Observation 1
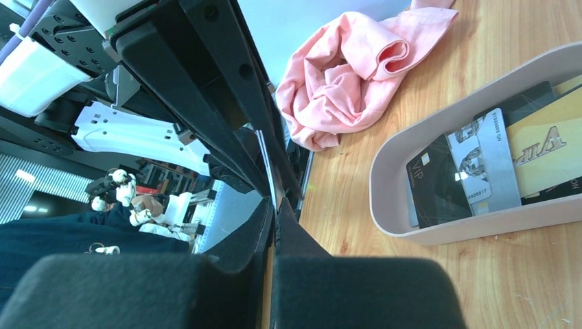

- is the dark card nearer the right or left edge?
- Right.
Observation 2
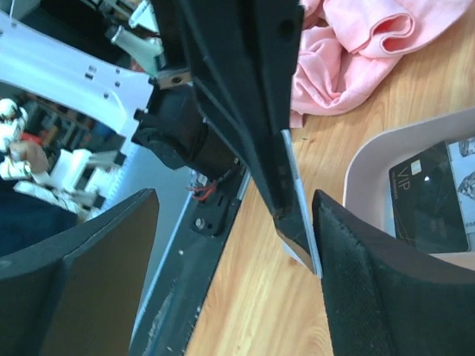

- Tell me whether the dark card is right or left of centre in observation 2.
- Right.
